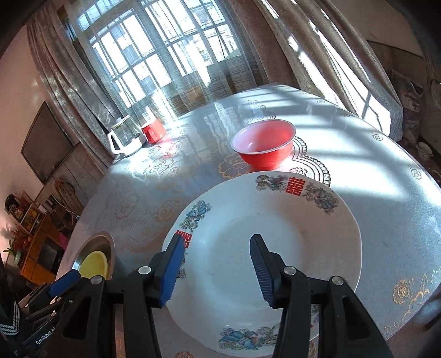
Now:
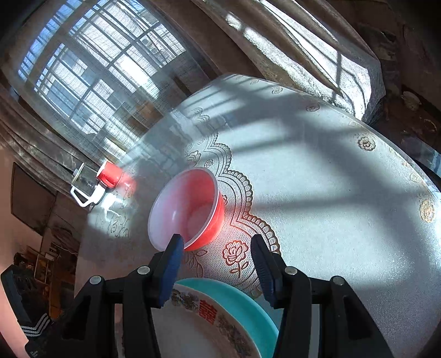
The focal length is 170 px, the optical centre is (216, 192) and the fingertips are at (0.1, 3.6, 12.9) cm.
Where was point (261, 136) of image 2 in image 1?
[312, 122]
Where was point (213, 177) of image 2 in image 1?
[291, 125]
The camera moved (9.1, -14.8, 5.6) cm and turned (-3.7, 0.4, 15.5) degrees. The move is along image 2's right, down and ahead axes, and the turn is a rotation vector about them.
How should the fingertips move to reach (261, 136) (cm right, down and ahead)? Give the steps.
In image 1: (312, 122)
Lens distortion: too large to triangulate
Depth ≈ 26.5 cm
Right of the camera ≈ 7.5 cm
Down from the camera ≈ -9.3 cm
From the fingertips = (right, down, depth) - fingertips = (7.5, -9.3, 26.5) - (0.1, 3.6, 12.9) = (7.4, -12.9, 13.6) cm
Between the fingers? no
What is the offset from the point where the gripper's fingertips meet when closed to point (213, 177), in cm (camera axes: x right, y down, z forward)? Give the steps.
In image 1: (291, 125)
Lens distortion: too large to triangulate
Depth ≈ 18.9 cm
Right of the camera = (x - centre x) * depth / focal length = (213 - 216) * 18.9 / 170 = -0.3 cm
Down from the camera = (y - centre y) * depth / focal length = (177 - 192) * 18.9 / 170 = -1.7 cm
From the fingertips = (right, down, depth) - fingertips = (-0.3, -1.7, 18.9) - (0.1, 3.6, 12.9) = (-0.4, -5.3, 6.0) cm
Between the fingers? no
